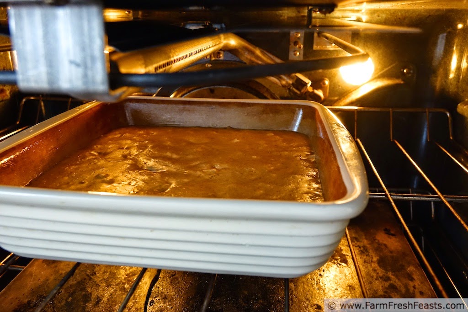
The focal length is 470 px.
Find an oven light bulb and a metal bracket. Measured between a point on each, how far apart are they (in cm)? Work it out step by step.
Oven light bulb: at (357, 72), depth ≈ 65.0 cm
Metal bracket: at (296, 44), depth ≈ 64.6 cm
Gap in the image plane ≈ 9.3 cm
Depth gap = 65.0 - 64.6 = 0.4 cm
Total distance = sqrt(gap in the image plane^2 + depth gap^2) = sqrt(9.3^2 + 0.4^2) = 9.3 cm
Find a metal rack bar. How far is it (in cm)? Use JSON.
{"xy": [404, 224], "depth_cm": 42.9}
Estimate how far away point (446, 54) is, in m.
0.60
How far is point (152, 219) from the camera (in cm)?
33.6
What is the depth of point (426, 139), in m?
0.65
